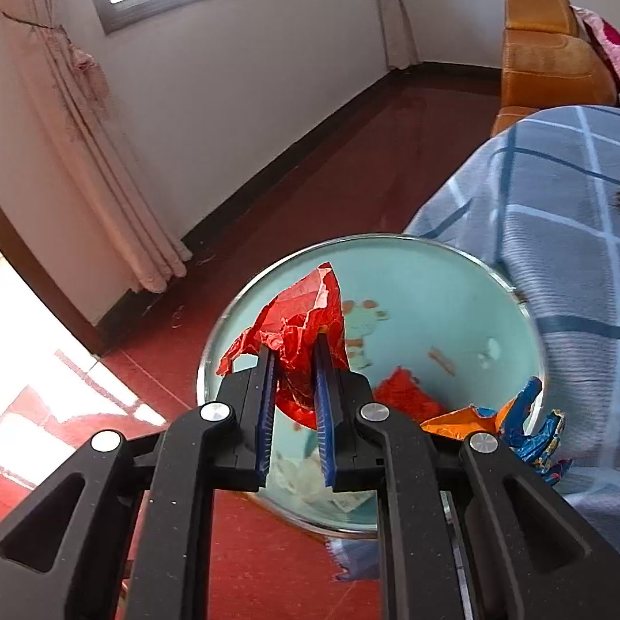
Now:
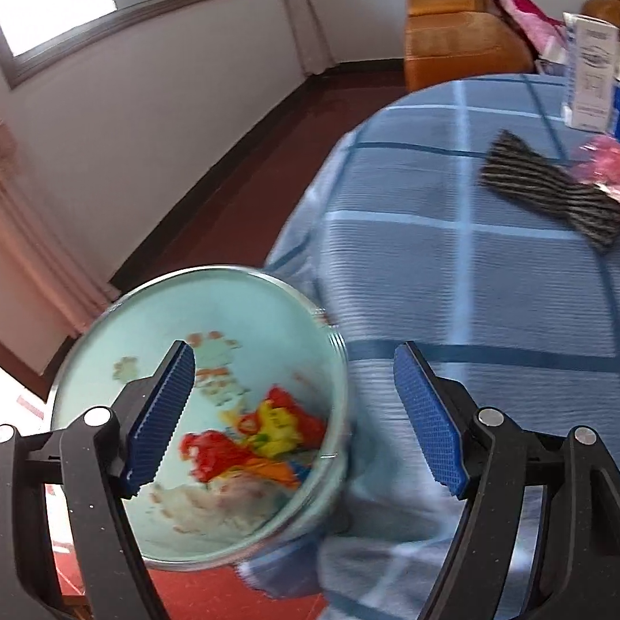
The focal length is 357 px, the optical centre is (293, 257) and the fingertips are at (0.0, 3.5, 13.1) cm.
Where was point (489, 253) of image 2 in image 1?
out of view
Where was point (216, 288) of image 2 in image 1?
[390, 257]
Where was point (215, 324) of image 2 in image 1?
[374, 293]
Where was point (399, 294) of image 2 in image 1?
[578, 282]
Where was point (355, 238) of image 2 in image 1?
[534, 230]
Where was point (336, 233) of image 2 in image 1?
[518, 223]
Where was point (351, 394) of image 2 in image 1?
[546, 361]
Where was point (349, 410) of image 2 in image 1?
[544, 375]
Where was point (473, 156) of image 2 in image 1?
[604, 179]
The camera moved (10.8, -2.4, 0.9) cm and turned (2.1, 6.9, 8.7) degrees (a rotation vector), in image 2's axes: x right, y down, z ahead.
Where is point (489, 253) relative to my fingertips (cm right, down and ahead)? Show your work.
In image 1: out of view, so can't triangulate
Depth by eye ~ 20.1 cm
Right of the camera ~ 12.4 cm
Down from the camera ~ -0.2 cm
Offset = (right, down, depth) - fingertips = (12.4, -0.2, 20.1) - (0.0, 3.5, 13.1) = (12.4, -3.7, 7.0) cm
Would closing now pinch that exact spot? no
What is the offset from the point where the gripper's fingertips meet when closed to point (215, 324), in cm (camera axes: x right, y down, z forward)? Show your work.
In image 1: (374, 293)
Lens distortion: small
Corrected for the turn = (374, 293) rotated by (-2.1, -6.9, -8.7) degrees = (336, 296)
Shift in x = 336 - 215 = 121 px
Pixels from centre = 336 - 293 = 43 px
Depth = (focal length * move right - pixels from centre * move ahead) / shift = (357 * 10.8 - 43 * 0.9) / 121 = (3855.6 - 38.7) / 121 = 3816.9 / 121 = 31.5 cm
Right of the camera ~ -7.1 cm
Down from the camera ~ 6.2 cm
Offset = (right, down, depth) - fingertips = (-7.1, 6.2, 31.5) - (0.0, 3.5, 13.1) = (-7.1, 2.7, 18.4) cm
Would closing now pinch that exact spot? no
